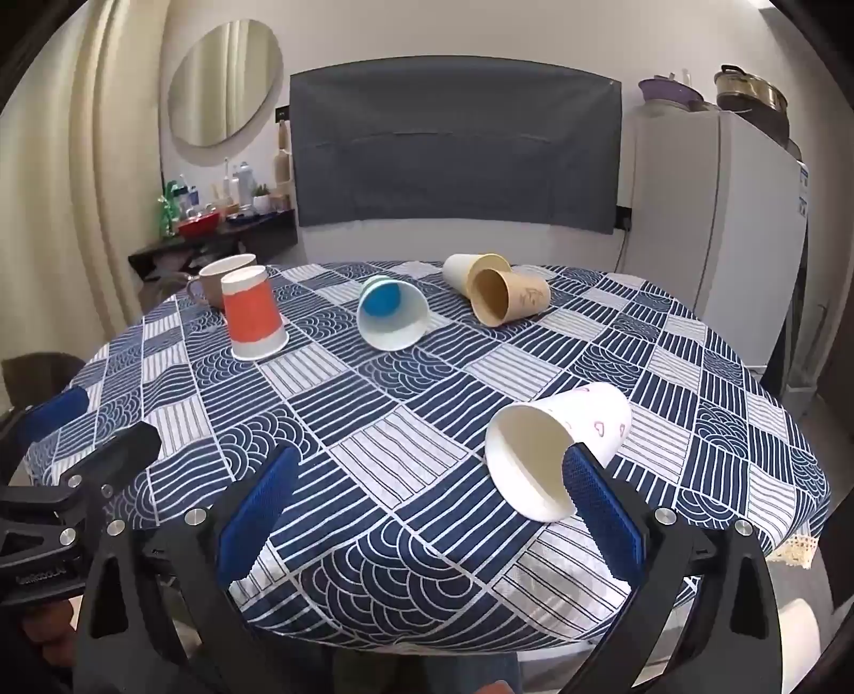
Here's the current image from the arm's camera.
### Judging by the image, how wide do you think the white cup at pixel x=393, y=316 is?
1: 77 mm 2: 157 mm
1

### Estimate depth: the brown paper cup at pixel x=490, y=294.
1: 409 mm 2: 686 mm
1

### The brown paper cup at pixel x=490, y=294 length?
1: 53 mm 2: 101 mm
2

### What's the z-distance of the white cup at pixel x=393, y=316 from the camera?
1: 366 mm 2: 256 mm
1

